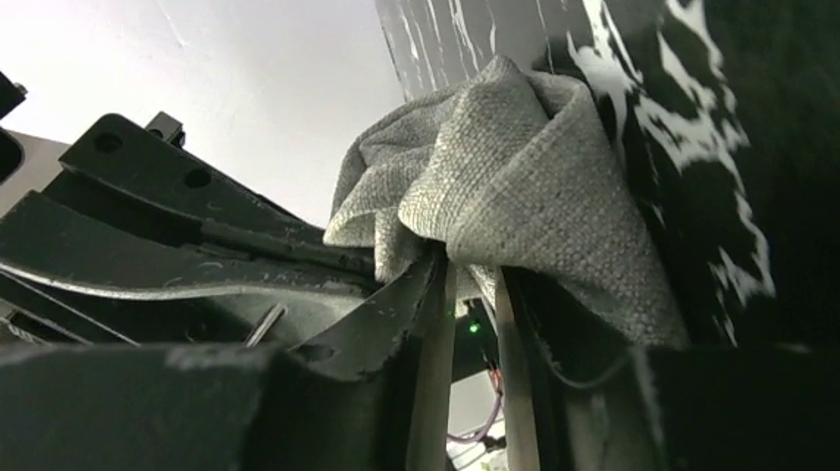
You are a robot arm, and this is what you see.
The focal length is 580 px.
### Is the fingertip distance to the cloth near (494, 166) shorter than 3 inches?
Yes

